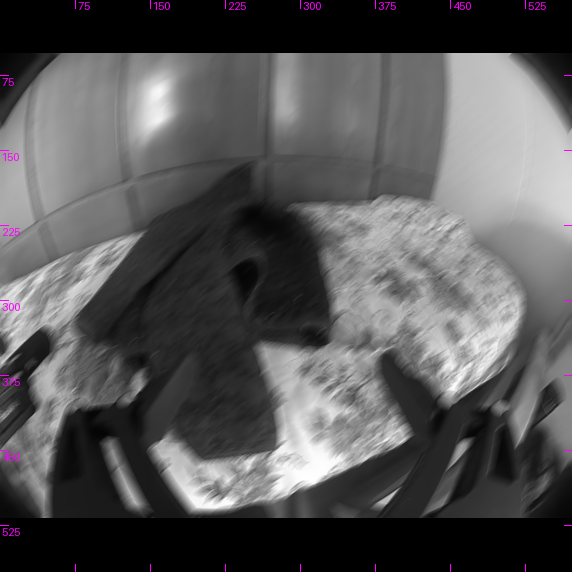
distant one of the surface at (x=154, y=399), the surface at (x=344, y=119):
The surface at (x=344, y=119)
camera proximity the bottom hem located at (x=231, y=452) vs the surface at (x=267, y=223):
The bottom hem located at (x=231, y=452)
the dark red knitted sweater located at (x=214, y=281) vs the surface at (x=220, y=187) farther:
The surface at (x=220, y=187)
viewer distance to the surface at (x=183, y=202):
56 centimeters
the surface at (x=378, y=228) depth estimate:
57 centimeters
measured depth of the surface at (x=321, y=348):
26 centimeters
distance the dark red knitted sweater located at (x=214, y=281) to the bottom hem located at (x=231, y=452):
14 centimeters
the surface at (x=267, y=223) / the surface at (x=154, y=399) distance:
41 centimeters
